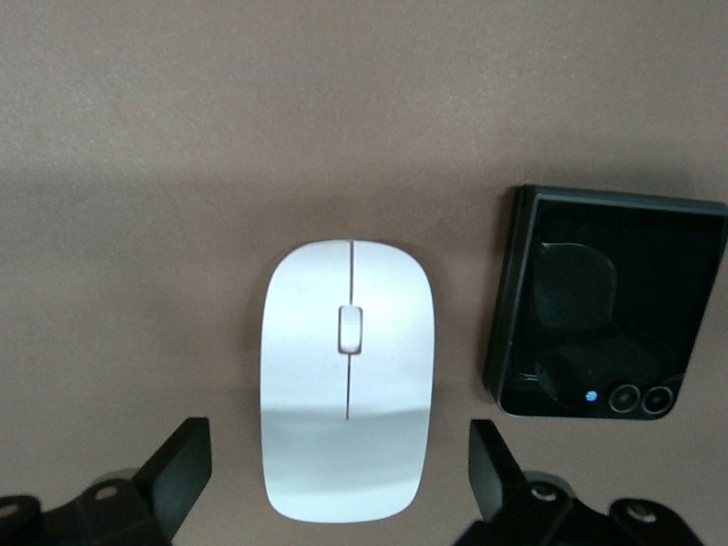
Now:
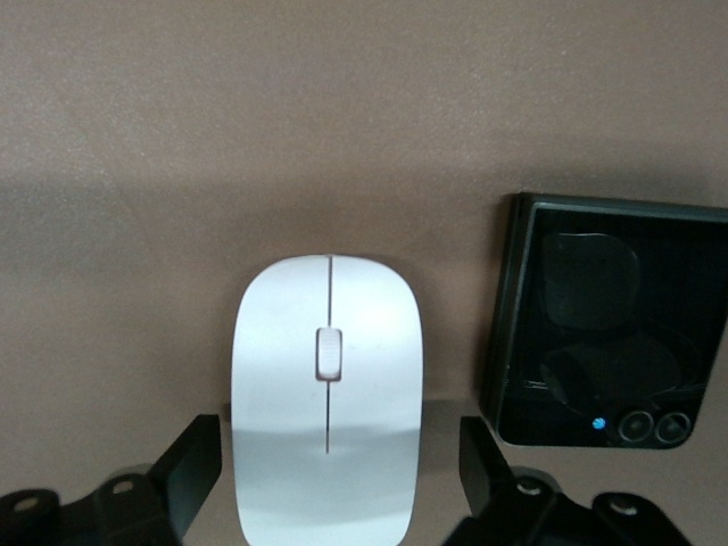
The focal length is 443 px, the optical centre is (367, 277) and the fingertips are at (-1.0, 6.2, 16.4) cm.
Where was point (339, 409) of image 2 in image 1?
[359, 379]
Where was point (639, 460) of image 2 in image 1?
[627, 429]
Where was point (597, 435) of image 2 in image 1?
[589, 406]
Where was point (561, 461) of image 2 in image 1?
[556, 431]
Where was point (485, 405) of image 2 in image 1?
[488, 380]
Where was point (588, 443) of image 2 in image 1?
[581, 414]
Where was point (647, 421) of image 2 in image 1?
[635, 394]
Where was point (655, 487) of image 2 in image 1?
[641, 456]
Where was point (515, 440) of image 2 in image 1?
[516, 411]
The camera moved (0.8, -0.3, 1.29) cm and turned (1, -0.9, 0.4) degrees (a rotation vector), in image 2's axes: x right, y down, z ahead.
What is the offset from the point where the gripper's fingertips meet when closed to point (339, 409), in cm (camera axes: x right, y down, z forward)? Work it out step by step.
Same point in image 1: (359, 379)
Lens distortion: small
With the camera's turn undone = (359, 379) rotated by (-1, 0.9, -0.4) degrees = (367, 387)
Shift in x = 367 - 339 = 28 px
Pixels from centre = 367 - 367 = 0 px
Depth = (focal length * move right - pixels from centre * move ahead) / shift = (443 * 0.8 - 0 * 1.29) / 28 = (354.4 - 0) / 28 = 354.4 / 28 = 12.7 cm
Right of the camera = (x - centre x) * depth / focal length = (339 - 367) * 12.7 / 443 = -0.8 cm
Down from the camera = (y - centre y) * depth / focal length = (409 - 277) * 12.7 / 443 = 3.8 cm
Offset = (right, down, depth) - fingertips = (-0.8, 3.8, 12.7) - (-1.0, 6.2, 16.4) = (0.2, -2.4, -3.7) cm
Is that point where the fingertips would close? no
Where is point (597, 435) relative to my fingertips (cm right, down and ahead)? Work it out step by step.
Same point in image 1: (589, 406)
Lens distortion: small
With the camera's turn undone = (589, 406) rotated by (-1, 0.9, -0.4) degrees = (600, 414)
Shift in y = 414 - 435 = -21 px
Pixels from centre = 414 - 277 = 137 px
Depth = (focal length * move down - pixels from centre * move ahead) / shift = (443 * (-0.3) - 137 * 1.29) / (-21) = (-132.9 - 176.73) / (-21) = -309.63 / (-21) = 14.7 cm
Right of the camera = (x - centre x) * depth / focal length = (597 - 367) * 14.7 / 443 = 7.6 cm
Down from the camera = (y - centre y) * depth / focal length = (435 - 277) * 14.7 / 443 = 5.2 cm
Offset = (right, down, depth) - fingertips = (7.6, 5.2, 14.7) - (-1.0, 6.2, 16.4) = (8.6, -1.0, -1.7) cm
Is that point where the fingertips would close? no
